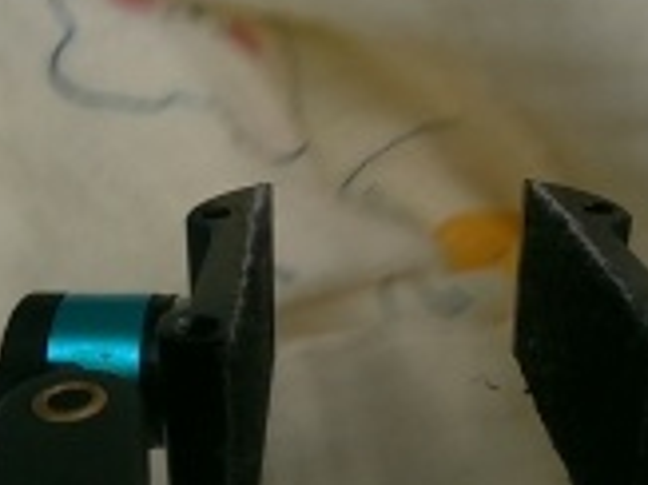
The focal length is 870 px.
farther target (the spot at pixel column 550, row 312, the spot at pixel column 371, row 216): The spot at pixel column 371, row 216.
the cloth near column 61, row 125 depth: 15 cm.
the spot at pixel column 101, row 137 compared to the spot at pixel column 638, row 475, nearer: The spot at pixel column 638, row 475.
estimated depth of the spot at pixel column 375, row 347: 15 cm.
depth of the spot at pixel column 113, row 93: 15 cm.
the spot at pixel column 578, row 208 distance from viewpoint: 10 cm.
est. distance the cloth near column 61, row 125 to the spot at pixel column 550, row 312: 9 cm.
